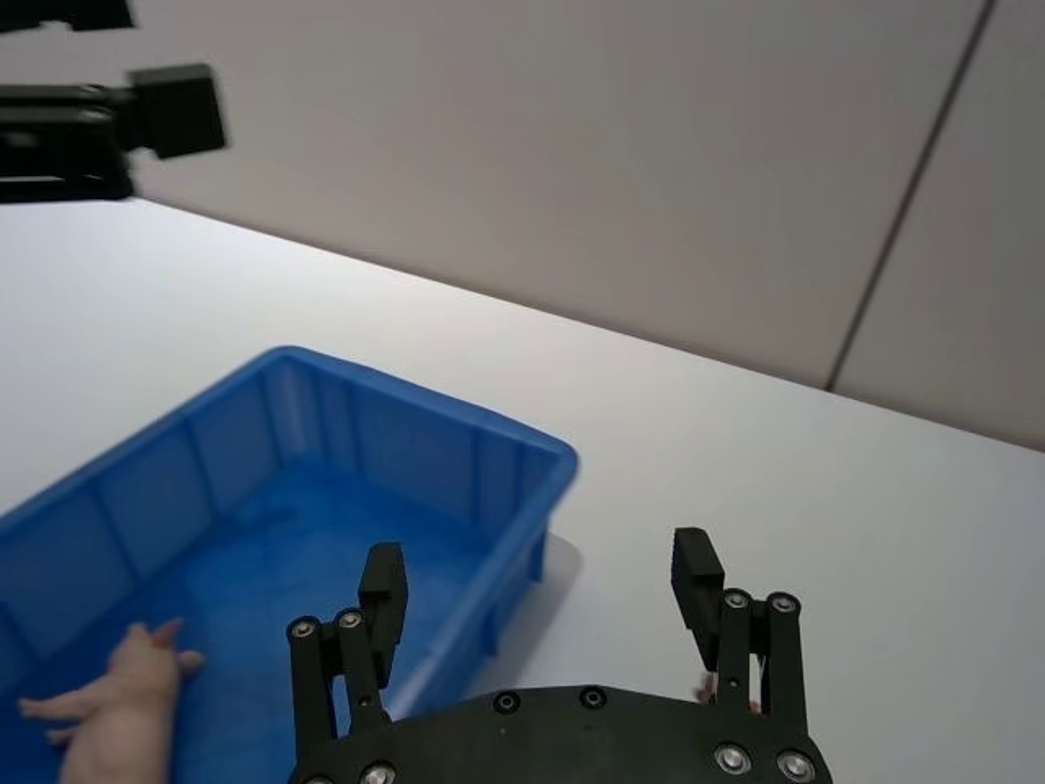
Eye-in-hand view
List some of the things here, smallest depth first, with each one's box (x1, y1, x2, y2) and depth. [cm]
- pink toy pig: [20, 619, 204, 784], 22.1 cm
- blue plastic bin: [0, 348, 576, 784], 34.3 cm

